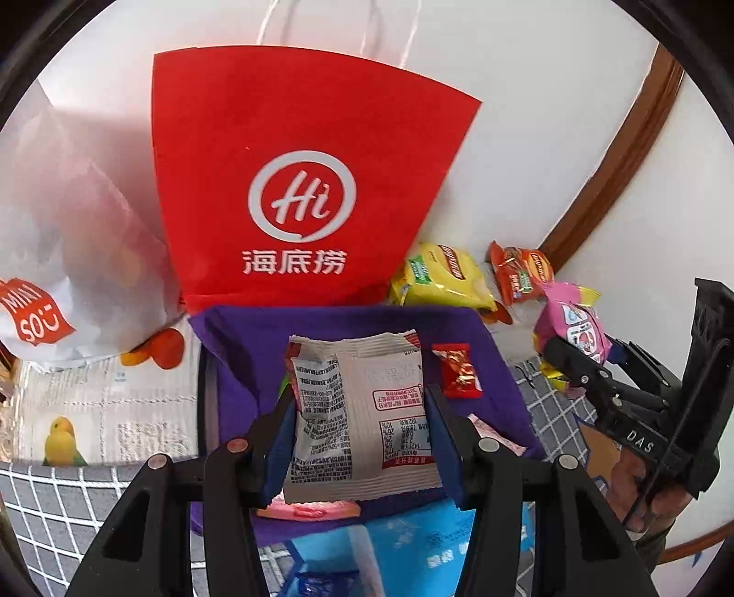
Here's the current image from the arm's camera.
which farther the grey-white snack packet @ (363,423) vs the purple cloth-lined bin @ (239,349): purple cloth-lined bin
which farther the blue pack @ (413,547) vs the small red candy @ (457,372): small red candy
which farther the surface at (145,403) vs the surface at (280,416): surface at (145,403)
